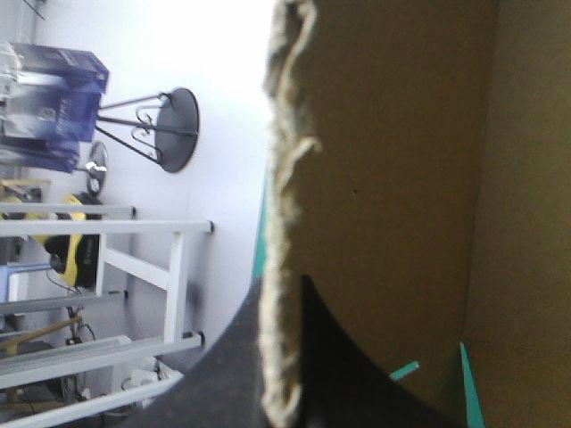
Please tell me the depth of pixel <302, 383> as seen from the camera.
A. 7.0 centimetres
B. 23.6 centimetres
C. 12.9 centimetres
A.
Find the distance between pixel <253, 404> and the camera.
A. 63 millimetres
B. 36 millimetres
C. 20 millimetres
A.
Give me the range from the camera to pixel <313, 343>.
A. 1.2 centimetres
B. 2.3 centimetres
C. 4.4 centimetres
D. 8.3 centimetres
D.
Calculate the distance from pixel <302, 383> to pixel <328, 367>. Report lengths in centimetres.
0.6 centimetres
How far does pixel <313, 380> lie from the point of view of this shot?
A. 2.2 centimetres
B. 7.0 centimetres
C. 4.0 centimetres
B.
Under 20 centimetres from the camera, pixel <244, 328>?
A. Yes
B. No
A.
